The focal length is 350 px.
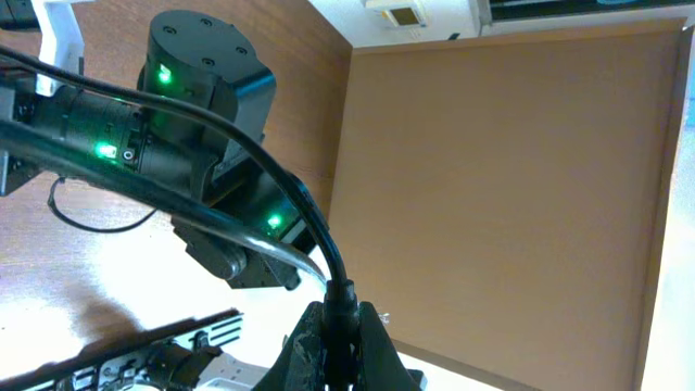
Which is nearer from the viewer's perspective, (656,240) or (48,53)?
(48,53)

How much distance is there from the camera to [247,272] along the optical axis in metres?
0.24

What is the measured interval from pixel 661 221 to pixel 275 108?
840 millimetres

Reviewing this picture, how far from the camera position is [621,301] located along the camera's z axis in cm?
72.4

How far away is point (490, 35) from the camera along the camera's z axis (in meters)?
0.91

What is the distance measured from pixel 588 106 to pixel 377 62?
1.825ft

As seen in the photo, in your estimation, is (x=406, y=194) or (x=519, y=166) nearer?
(x=519, y=166)

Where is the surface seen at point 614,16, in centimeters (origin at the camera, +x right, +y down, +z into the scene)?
(59.3, -39.9, 77.8)

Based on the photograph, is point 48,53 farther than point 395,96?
No

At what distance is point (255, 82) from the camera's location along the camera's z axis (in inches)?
7.66

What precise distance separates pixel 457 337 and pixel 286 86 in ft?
2.41

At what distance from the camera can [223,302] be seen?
28.69 inches

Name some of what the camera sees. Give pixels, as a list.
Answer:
- black cable (327,255)

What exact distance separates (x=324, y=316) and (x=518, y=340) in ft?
2.86

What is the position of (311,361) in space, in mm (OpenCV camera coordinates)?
(-7, 30, 64)

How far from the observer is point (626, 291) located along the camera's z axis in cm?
72.2

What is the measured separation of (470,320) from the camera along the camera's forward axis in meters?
0.86

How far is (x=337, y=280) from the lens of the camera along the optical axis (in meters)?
0.09
